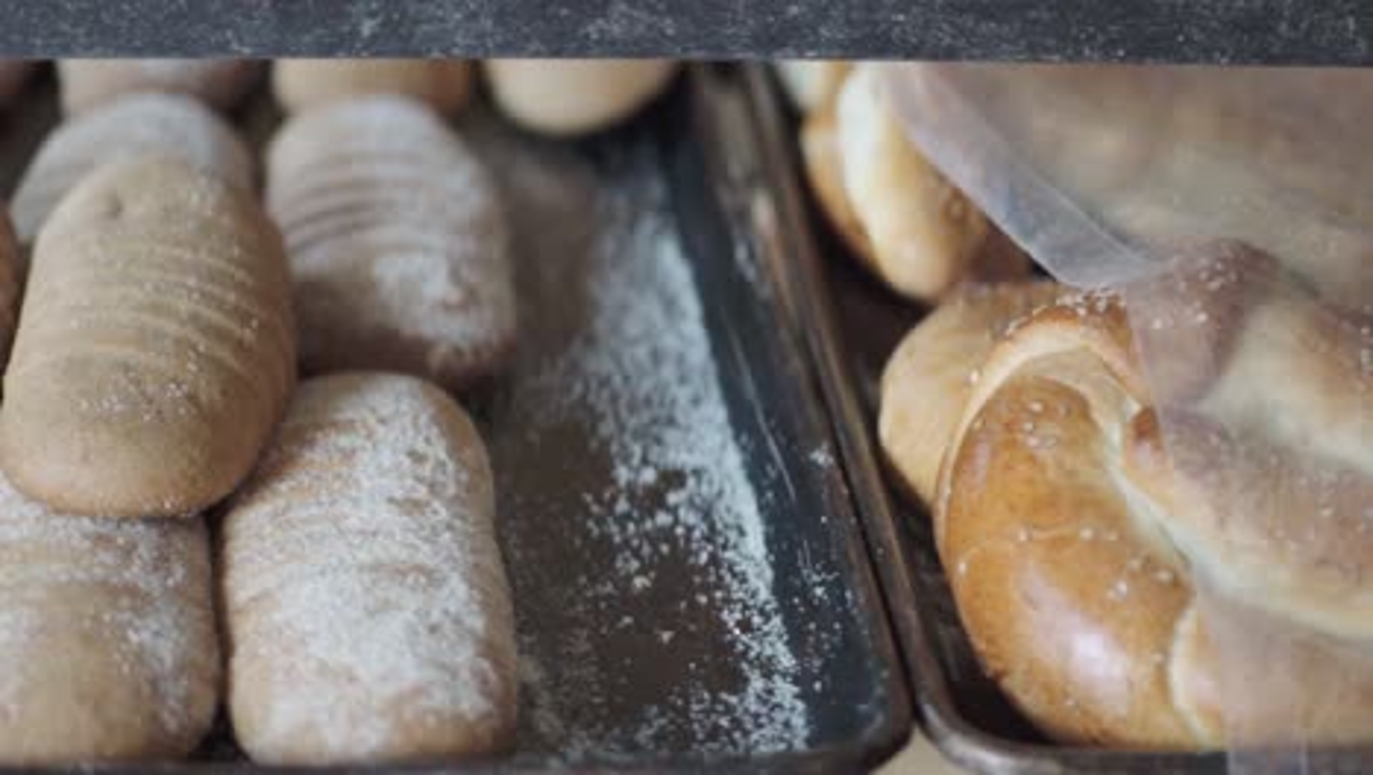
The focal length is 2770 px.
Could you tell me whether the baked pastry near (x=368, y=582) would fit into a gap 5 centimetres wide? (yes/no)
no
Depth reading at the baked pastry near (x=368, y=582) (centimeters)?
about 85.5 centimetres
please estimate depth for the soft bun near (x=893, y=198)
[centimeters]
about 105.5 centimetres
